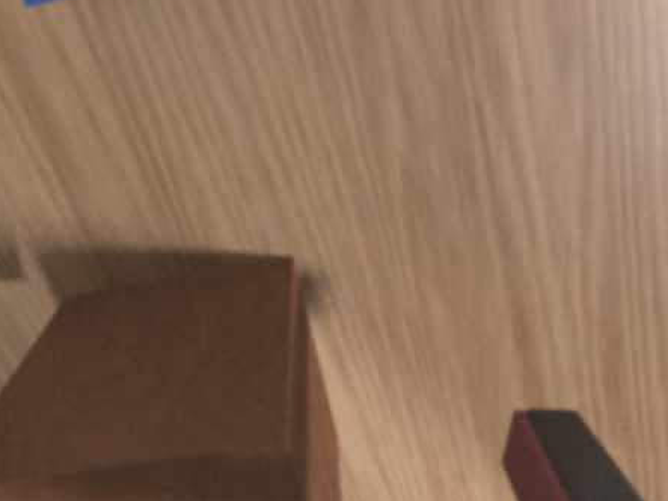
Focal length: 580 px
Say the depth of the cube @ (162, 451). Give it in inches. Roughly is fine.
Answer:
3 inches
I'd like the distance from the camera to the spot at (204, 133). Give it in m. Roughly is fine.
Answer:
0.12 meters
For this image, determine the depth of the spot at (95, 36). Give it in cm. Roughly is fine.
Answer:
11 centimeters
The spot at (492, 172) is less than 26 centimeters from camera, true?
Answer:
Yes
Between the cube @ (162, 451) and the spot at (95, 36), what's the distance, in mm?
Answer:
78 millimeters
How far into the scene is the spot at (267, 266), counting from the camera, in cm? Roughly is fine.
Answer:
13 centimeters
